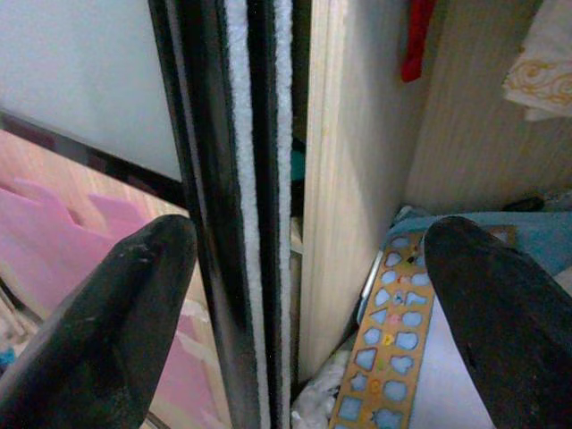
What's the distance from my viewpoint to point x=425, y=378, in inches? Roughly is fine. Approximately 18 inches.
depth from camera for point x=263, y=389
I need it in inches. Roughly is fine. Approximately 12 inches.
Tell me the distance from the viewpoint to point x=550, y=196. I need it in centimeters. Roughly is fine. Approximately 55 centimeters.
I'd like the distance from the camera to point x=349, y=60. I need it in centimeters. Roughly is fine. Approximately 28 centimeters.
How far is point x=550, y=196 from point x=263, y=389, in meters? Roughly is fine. Approximately 0.51 meters.
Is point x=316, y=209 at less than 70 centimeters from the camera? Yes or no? Yes.
